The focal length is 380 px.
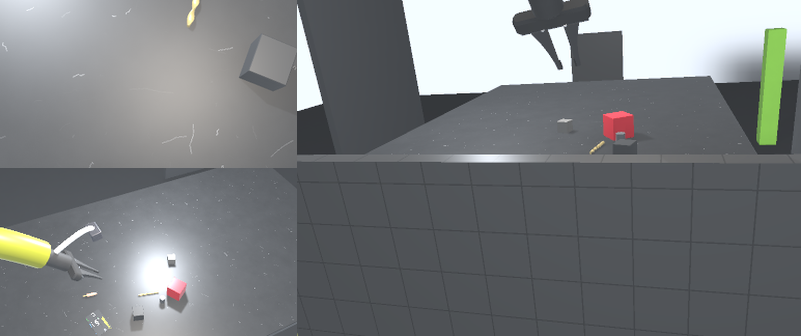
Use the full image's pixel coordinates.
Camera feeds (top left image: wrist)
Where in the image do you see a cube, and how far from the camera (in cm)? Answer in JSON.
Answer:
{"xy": [268, 63], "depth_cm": 31.4}

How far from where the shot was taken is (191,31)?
1.163 feet

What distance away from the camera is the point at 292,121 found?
34.1 centimetres

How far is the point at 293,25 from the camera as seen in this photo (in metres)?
0.36

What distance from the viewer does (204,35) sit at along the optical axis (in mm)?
354

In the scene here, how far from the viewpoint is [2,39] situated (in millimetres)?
353

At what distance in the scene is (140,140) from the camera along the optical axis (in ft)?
1.11

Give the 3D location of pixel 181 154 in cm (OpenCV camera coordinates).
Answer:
(2.9, 6.4, 33.7)

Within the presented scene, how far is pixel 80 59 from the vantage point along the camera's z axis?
1.150 ft

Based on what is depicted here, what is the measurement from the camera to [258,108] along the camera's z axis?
343 mm
